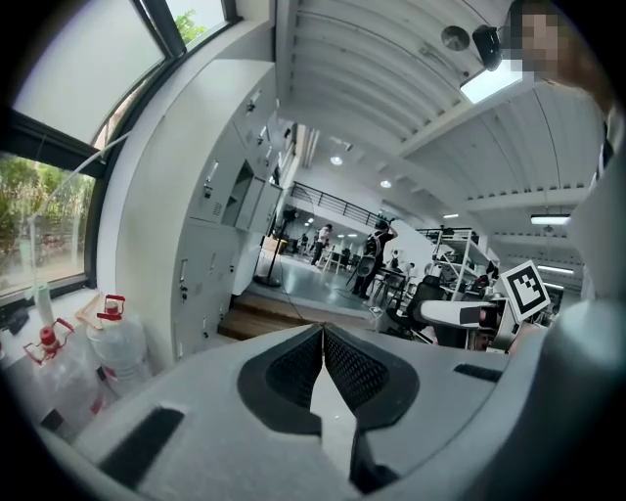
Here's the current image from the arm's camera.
camera range to the spot at column 279, row 138: 1.14 metres
the spot at column 285, row 370 vs the spot at column 243, row 263 closest: the spot at column 285, row 370
the spot at column 288, row 246 camera range: 4.41 metres
farther from camera (the spot at column 247, row 174 vs the spot at column 401, row 254): the spot at column 401, row 254
the spot at column 329, row 171 camera depth: 4.82 metres
